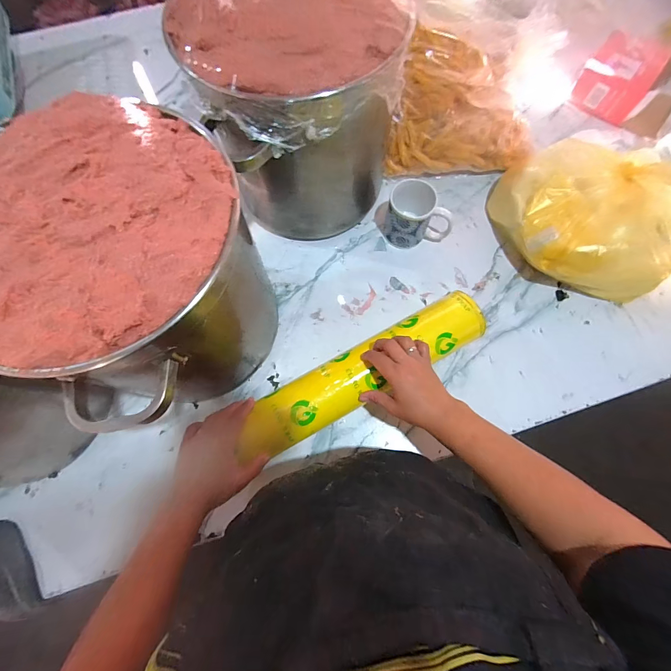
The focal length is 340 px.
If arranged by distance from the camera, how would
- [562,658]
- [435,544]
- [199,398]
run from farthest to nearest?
[199,398], [435,544], [562,658]

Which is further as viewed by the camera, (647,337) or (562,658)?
(647,337)

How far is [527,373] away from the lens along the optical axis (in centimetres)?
58.3

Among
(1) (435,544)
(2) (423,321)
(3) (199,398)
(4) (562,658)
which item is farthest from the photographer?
(3) (199,398)

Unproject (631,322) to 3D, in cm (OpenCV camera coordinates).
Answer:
(52.4, -2.4, 60.4)

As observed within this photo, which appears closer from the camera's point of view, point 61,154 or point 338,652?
point 338,652

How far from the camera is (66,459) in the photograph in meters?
0.529

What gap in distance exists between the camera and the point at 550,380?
58.0 centimetres

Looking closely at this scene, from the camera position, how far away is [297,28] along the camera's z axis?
1.242ft

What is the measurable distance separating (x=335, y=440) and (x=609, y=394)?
0.460 meters

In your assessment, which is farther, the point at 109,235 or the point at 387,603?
the point at 109,235

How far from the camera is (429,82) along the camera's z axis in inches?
24.97

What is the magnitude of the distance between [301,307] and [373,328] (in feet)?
0.442

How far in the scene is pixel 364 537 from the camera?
0.225 m

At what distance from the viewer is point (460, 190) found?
2.292 ft

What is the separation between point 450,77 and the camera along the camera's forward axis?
2.073 ft

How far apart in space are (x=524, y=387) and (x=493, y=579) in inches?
17.78

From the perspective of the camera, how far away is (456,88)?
62.4 cm

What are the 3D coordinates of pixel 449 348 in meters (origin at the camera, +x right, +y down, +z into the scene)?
(0.173, 0.020, 0.519)

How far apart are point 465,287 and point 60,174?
585mm

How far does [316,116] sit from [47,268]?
1.038 ft

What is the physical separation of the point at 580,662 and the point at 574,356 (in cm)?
53.9

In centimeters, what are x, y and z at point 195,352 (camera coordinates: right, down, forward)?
(-22.3, 2.6, 54.4)
